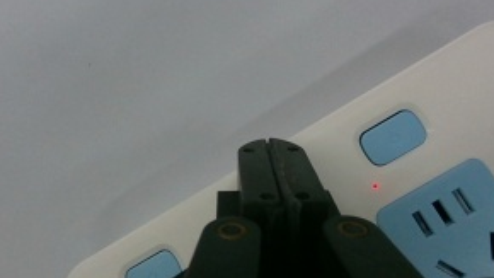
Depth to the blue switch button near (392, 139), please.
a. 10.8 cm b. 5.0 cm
a.
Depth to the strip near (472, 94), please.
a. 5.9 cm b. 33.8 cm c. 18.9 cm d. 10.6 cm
d.
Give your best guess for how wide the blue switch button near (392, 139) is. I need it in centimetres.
1.2 cm
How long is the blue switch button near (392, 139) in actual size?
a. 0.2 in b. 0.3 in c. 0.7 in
c.
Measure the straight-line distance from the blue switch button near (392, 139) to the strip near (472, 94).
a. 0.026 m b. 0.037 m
a.
